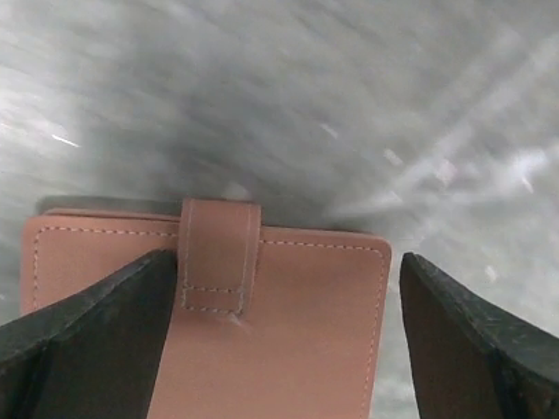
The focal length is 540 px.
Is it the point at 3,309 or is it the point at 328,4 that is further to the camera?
the point at 3,309

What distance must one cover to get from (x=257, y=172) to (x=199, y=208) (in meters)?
0.021

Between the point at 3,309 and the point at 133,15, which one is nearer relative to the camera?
the point at 133,15

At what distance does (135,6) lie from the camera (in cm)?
13.3

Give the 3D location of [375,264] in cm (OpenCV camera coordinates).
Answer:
(2.9, 1.7, 16.3)

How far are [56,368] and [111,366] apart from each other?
24 millimetres

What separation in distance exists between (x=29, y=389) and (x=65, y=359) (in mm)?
11

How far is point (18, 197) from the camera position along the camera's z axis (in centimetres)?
15.0

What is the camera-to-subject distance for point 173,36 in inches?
5.41

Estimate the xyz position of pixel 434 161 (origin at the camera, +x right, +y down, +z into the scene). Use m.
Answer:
(0.049, -0.015, 0.168)

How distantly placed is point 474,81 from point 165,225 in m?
0.100

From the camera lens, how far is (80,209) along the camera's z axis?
0.155 meters

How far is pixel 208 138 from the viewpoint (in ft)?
0.497

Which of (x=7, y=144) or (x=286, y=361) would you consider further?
(x=286, y=361)

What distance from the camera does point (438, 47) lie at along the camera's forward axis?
0.151 m

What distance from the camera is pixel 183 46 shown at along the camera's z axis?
139 millimetres

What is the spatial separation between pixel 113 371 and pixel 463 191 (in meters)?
0.122

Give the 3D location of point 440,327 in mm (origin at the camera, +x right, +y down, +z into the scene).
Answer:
(31, 23, 103)

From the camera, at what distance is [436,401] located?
10.7 centimetres

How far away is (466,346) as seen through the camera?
8.8 cm

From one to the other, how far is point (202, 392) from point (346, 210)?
0.071 metres
